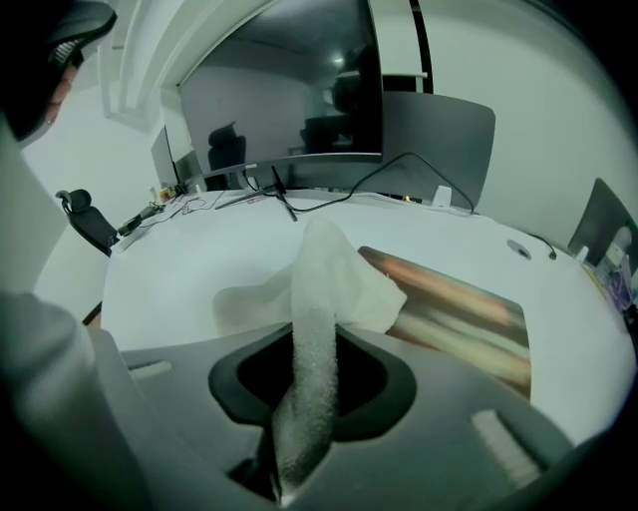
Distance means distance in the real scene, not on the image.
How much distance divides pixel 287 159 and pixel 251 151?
0.321 feet

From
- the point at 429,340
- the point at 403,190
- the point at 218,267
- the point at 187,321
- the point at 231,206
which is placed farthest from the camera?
the point at 231,206

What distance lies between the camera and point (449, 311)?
0.344 feet

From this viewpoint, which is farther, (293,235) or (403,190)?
(403,190)

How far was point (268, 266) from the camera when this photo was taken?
0.180m

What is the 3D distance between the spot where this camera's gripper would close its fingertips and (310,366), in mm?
33

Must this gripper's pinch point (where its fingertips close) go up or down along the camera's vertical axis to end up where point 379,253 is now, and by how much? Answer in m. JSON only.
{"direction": "up", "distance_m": 0.053}

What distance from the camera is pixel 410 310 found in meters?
0.113

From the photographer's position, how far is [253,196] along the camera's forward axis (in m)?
0.397

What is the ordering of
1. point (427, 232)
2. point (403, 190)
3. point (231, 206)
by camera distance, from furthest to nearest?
point (231, 206), point (403, 190), point (427, 232)

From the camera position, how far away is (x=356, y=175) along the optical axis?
32.8cm

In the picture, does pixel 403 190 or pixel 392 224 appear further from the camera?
pixel 403 190

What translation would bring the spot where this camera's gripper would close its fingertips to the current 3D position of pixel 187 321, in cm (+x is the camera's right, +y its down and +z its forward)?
(-13.4, 2.1, 1.6)

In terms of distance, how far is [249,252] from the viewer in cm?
20.7

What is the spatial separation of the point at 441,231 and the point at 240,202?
499mm

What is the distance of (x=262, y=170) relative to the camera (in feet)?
1.423

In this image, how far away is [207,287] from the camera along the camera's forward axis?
0.520 ft

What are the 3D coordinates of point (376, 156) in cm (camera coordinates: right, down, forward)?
(8.5, -14.5, 19.4)

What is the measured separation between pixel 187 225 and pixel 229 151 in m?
0.226

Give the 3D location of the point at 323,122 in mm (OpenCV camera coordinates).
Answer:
(6, -206, 193)

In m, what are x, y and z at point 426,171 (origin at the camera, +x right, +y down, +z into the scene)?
(0.219, -0.169, 0.248)

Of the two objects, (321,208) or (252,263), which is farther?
(321,208)

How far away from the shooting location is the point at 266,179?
0.451m

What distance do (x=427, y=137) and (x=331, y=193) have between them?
25.4cm

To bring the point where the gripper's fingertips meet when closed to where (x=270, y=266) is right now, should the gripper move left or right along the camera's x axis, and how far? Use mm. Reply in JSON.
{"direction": "left", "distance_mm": 53}

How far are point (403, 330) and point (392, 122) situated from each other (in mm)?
345

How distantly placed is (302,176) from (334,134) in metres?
0.212
